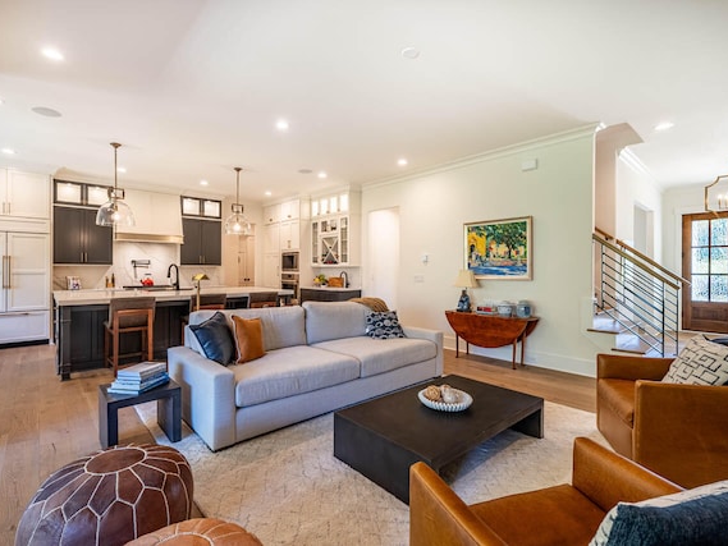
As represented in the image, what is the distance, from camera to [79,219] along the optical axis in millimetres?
5981

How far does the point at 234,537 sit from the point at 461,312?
4173 mm

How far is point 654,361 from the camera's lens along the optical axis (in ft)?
8.50

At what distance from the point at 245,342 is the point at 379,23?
2.51m

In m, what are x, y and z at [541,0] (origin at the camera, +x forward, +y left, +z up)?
(2.18, -1.06, 1.62)

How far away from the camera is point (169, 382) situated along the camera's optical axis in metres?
2.51

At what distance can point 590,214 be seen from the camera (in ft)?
13.5

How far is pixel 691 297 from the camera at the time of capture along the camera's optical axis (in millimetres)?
6901

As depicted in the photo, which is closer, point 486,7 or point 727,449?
point 727,449

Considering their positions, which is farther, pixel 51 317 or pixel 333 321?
pixel 51 317

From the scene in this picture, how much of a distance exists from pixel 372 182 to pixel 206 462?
5.30 metres

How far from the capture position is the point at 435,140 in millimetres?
4483

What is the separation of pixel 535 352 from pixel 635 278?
173 centimetres

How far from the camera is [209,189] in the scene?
7376 mm

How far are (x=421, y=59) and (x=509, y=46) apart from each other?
62 cm

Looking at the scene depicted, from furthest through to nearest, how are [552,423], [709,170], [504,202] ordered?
[709,170] > [504,202] > [552,423]

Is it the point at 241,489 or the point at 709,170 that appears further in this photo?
the point at 709,170

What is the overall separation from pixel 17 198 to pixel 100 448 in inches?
204

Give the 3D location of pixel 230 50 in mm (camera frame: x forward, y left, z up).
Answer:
(2619, 979, 1633)

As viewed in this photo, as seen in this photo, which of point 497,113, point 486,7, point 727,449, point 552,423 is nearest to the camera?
point 727,449

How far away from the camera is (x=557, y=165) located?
4.35 meters

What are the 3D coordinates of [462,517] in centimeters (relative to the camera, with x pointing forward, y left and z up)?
(97, -26, -65)

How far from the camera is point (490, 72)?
295 centimetres
